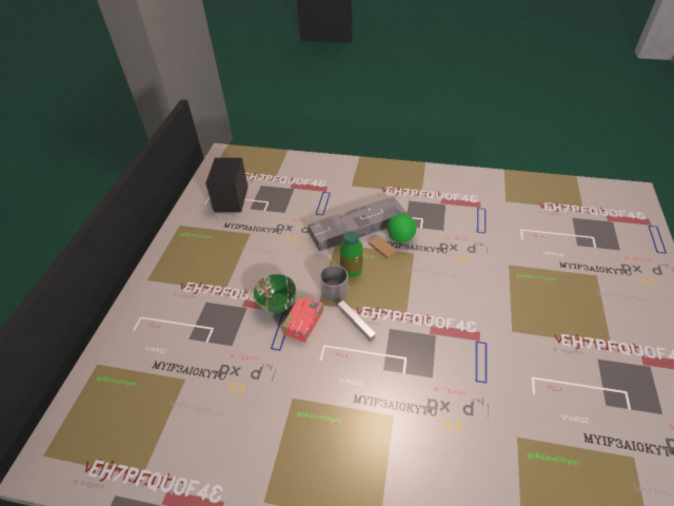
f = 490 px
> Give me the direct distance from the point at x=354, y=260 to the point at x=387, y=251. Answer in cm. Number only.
10.7
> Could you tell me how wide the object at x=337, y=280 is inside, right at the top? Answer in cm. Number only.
5.4
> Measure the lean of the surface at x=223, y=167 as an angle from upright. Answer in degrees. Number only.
90
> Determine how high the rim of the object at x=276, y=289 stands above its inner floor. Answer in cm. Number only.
4.2
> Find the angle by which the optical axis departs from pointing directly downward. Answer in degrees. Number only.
43
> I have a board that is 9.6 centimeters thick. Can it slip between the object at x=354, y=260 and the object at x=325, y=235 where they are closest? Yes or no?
No.
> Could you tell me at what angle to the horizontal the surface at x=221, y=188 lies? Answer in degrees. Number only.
87
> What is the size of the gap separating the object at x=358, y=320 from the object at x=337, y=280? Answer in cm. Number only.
1.7
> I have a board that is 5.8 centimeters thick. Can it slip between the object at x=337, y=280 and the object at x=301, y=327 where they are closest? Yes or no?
No.
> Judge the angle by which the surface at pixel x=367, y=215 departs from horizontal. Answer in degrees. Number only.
0
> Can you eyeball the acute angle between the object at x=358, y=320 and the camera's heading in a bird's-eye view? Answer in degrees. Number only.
35
